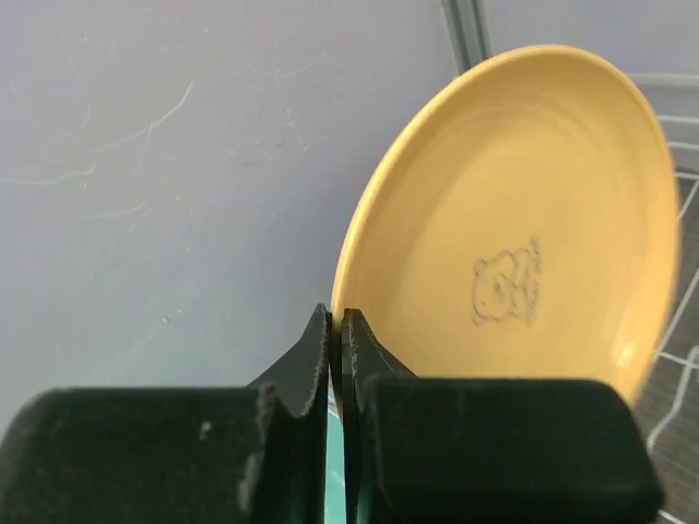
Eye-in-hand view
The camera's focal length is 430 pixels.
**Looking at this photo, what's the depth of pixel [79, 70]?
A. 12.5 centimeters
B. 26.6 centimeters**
B

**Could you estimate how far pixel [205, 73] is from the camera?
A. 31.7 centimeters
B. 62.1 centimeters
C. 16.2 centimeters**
A

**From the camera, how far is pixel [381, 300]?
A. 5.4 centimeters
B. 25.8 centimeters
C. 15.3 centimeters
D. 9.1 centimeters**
C

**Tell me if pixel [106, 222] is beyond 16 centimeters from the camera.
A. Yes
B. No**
A

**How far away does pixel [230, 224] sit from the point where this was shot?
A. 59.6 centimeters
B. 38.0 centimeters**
B

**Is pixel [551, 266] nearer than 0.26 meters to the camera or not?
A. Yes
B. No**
A

